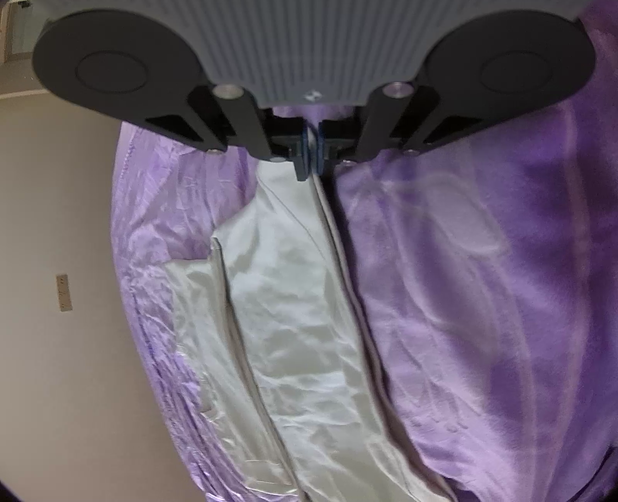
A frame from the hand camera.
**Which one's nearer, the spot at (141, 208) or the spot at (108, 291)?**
spot at (141, 208)

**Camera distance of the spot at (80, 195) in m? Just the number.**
1.66

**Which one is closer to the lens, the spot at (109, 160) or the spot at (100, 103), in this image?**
spot at (100, 103)

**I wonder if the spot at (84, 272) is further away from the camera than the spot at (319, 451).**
Yes.

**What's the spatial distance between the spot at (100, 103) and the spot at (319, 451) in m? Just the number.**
0.31

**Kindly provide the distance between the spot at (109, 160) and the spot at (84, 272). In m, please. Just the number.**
0.95

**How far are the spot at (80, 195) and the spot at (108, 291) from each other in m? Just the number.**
0.79

